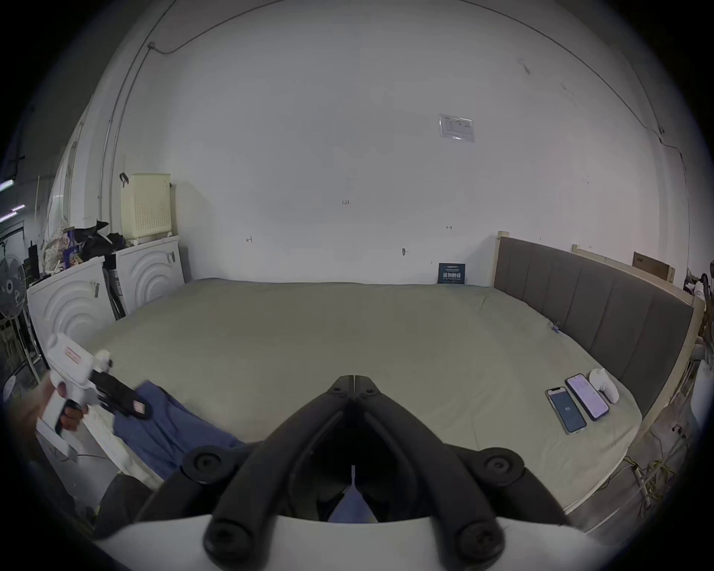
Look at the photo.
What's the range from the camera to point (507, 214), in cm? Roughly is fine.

107 centimetres

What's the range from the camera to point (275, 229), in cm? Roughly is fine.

122 centimetres

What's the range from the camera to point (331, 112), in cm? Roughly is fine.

98 centimetres

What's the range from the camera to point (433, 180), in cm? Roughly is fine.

107 centimetres

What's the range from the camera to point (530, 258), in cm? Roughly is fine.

77 centimetres

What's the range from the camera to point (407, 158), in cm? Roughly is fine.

105 centimetres

